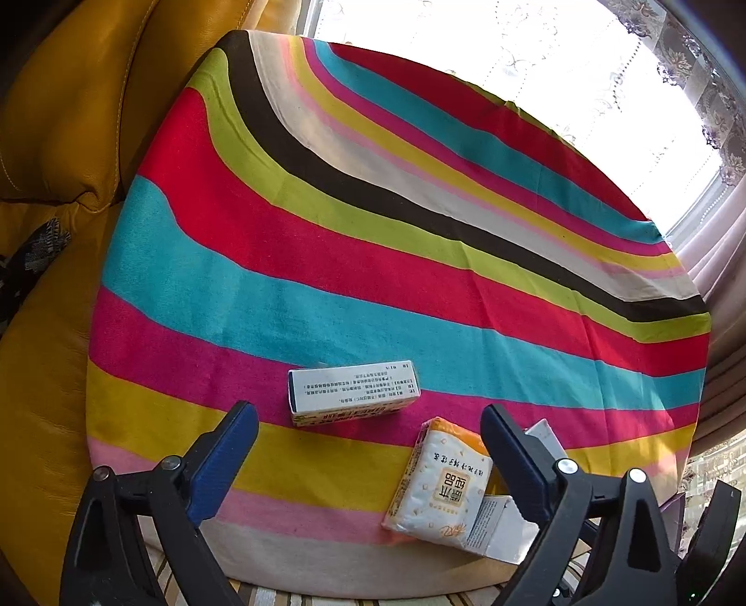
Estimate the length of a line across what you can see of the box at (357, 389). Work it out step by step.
Actual span ≈ 7.2 cm
Edge pixels: (288, 399), (417, 381)
Span in pixels = sqrt((417 - 288)^2 + (399 - 381)^2) = 130 px
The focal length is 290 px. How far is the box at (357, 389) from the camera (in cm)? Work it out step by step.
Depth = focal length * actual span / span in pixels = 290 * 7.2 / 130 = 16.1 cm
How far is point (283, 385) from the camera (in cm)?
17.4
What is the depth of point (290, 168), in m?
0.24
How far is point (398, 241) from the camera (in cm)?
26.6
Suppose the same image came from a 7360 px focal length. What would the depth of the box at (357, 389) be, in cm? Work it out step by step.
Depth = focal length * actual span / span in pixels = 7360 * 7.2 / 130 = 407.6 cm
